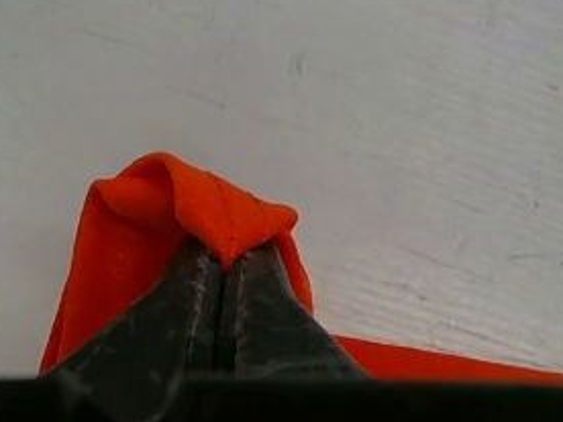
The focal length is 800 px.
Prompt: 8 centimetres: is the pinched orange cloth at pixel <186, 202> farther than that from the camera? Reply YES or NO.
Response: YES

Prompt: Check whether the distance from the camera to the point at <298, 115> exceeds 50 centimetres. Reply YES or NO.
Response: NO

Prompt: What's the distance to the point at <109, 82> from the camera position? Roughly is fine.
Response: approx. 24 centimetres

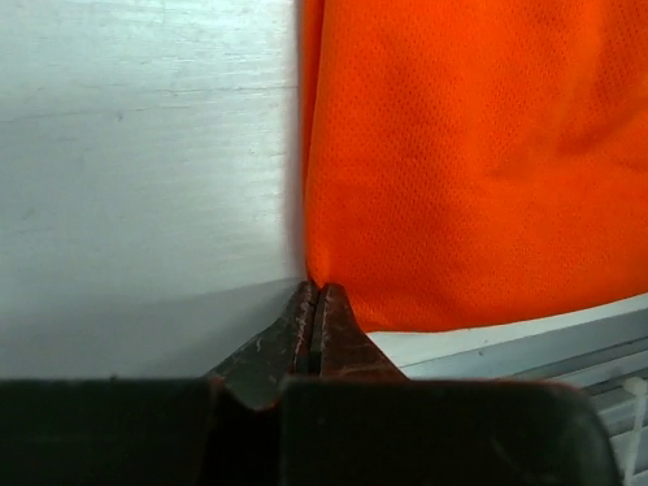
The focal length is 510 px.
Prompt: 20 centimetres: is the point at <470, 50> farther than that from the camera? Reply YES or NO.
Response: NO

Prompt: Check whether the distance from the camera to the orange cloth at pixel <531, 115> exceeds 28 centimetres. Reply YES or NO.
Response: NO

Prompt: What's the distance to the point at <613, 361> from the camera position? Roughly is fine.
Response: approx. 22 centimetres

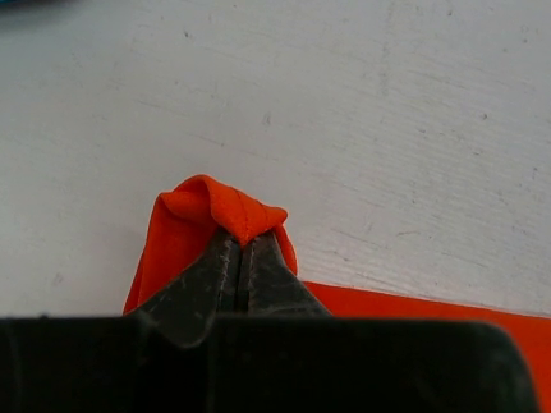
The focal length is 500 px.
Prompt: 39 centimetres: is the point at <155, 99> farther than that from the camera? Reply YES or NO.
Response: NO

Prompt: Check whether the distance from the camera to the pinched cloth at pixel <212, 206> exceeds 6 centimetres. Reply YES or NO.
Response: YES

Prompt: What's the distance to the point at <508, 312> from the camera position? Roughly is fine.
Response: approx. 23 centimetres

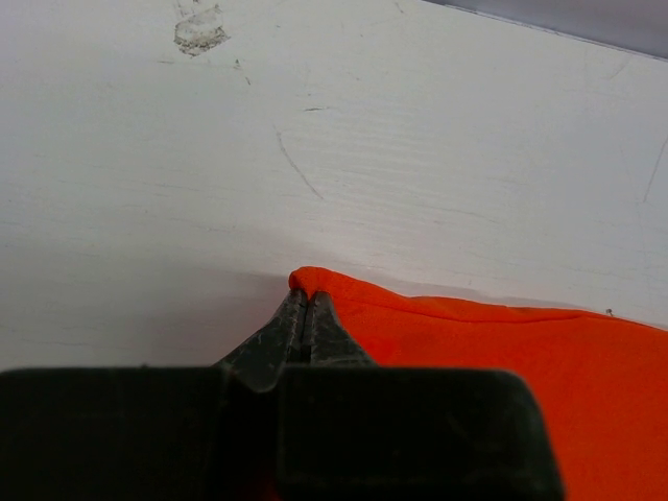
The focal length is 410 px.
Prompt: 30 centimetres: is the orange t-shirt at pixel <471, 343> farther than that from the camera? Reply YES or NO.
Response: NO

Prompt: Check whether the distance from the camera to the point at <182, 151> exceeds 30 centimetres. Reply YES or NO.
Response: NO

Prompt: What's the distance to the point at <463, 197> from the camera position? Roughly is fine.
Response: approx. 22 centimetres

